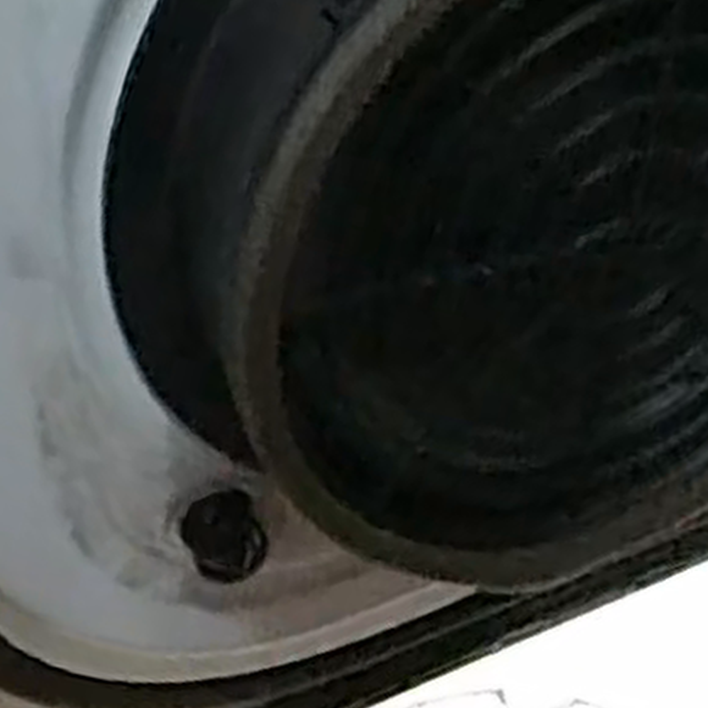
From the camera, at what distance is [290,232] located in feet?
0.878

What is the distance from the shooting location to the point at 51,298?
1.013 feet

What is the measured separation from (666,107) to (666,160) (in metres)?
0.015

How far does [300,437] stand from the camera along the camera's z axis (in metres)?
0.306

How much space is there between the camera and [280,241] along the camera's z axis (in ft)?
0.882

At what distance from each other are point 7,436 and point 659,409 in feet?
0.568

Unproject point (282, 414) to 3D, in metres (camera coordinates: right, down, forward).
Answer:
(-0.017, 0.013, 0.299)

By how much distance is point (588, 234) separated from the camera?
1.014 feet

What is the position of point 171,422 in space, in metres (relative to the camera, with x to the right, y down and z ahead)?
(-0.049, 0.018, 0.352)

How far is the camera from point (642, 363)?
1.136 ft

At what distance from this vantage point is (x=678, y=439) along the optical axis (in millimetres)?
368

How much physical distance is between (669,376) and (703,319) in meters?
0.018

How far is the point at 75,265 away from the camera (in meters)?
0.306

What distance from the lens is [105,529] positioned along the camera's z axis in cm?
36.6

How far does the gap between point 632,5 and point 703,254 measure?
81mm

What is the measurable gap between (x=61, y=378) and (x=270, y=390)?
62mm

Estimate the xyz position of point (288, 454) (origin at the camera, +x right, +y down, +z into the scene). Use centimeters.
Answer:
(-1.5, 2.3, 30.6)
